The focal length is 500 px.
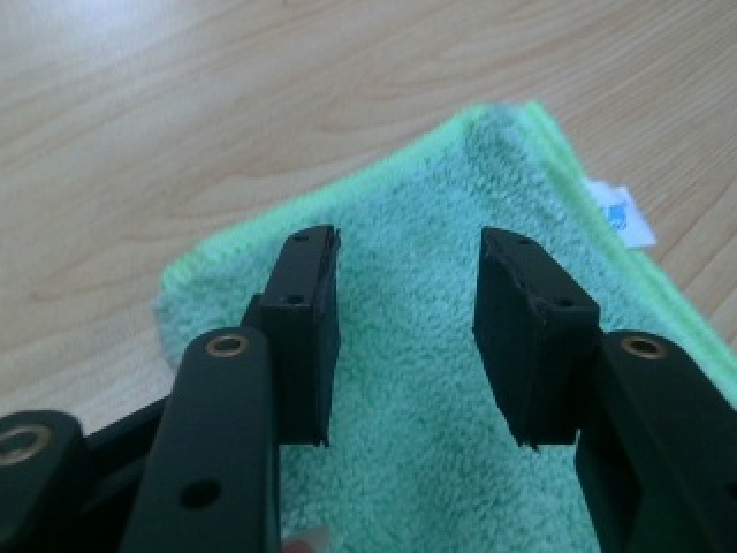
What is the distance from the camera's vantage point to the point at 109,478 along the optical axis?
0.206 feet

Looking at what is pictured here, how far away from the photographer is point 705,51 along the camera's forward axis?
0.196m

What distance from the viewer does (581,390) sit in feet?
0.251

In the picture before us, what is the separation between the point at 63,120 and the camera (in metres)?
0.148

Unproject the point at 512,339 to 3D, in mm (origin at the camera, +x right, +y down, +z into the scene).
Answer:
(24, 11, 84)

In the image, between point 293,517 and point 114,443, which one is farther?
point 293,517

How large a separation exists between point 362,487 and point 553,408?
5.7 cm

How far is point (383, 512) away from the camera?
0.377 feet

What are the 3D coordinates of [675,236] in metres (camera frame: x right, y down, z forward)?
(0.099, -0.013, 0.159)

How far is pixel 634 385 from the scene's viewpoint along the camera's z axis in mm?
64

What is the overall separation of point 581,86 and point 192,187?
14.0 centimetres

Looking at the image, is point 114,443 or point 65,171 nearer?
point 114,443

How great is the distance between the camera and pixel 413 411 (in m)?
0.123

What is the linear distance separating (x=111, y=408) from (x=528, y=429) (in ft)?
0.314

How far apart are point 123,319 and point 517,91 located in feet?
0.479

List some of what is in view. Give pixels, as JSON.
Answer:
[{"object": "white tag", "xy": [618, 215]}]

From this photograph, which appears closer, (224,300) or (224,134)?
(224,300)

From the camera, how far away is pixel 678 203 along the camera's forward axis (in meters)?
0.165
